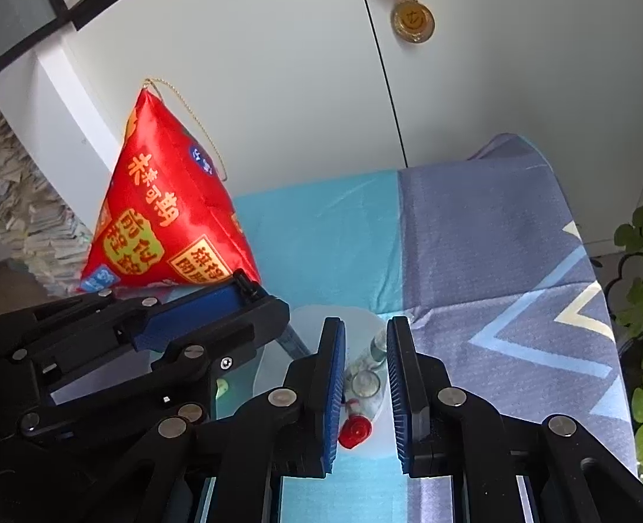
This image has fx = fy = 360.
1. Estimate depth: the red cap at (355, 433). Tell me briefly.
I'd estimate 12.1 cm.
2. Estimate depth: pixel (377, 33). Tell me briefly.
I'd estimate 42.9 cm.
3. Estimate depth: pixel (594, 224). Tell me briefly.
I'd estimate 64.4 cm.
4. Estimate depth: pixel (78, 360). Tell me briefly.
I'd estimate 11.8 cm.
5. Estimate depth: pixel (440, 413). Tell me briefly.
I'd estimate 7.5 cm.
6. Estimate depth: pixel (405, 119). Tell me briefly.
I'd estimate 53.7 cm.
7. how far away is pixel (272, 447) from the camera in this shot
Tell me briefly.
Close to 6.7 cm.
